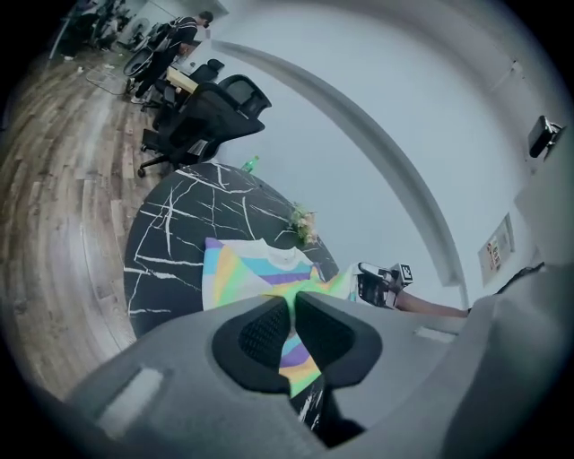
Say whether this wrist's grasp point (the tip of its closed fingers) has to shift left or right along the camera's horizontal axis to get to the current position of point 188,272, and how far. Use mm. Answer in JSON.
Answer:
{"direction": "left", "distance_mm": 142}

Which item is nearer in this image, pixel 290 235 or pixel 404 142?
pixel 290 235

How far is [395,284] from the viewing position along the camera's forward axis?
0.32 meters

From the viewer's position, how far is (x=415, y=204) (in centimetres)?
78.4

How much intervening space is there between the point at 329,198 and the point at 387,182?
454mm

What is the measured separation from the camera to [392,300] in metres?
0.30

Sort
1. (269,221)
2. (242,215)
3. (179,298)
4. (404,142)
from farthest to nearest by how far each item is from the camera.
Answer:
(404,142)
(269,221)
(242,215)
(179,298)

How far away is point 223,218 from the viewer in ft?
0.89

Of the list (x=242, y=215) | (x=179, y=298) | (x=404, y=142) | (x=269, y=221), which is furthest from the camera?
(x=404, y=142)

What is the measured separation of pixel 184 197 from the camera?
0.21 m

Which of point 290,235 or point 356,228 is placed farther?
point 356,228

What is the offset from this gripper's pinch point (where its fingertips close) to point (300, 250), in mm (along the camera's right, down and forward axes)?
(33, 36, 367)

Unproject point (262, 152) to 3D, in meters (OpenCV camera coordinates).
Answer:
(-0.242, -0.652, 1.122)

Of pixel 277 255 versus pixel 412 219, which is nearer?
pixel 277 255

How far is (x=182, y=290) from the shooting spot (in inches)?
5.17

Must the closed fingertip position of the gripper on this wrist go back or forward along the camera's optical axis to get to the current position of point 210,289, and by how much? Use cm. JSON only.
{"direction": "forward", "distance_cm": 4.1}

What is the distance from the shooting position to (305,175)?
1028mm

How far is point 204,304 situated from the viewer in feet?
0.46

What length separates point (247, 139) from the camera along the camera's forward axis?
1153 millimetres

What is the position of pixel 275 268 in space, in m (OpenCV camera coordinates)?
(-0.031, 0.098, 0.299)

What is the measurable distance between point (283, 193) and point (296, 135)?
19.64 inches

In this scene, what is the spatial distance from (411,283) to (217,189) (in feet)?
2.03

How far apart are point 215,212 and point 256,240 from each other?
0.350 feet

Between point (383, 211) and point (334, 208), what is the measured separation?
0.37 metres

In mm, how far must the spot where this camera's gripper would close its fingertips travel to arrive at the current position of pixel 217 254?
135

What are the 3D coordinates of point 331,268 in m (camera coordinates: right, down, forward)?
(0.203, 0.209, 0.625)

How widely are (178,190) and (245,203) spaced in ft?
0.60
